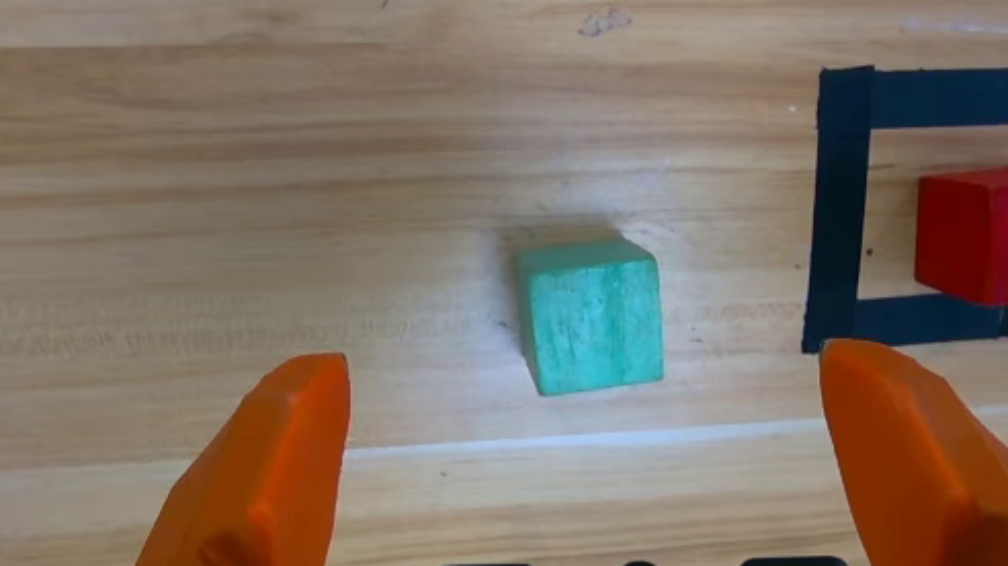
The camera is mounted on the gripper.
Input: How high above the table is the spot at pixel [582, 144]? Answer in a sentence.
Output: Its height is 0.000 m.
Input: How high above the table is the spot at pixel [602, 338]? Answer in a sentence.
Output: It's 0.041 m up.
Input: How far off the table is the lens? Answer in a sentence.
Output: It's 0.279 m up.
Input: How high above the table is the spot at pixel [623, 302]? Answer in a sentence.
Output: It's 0.041 m up.
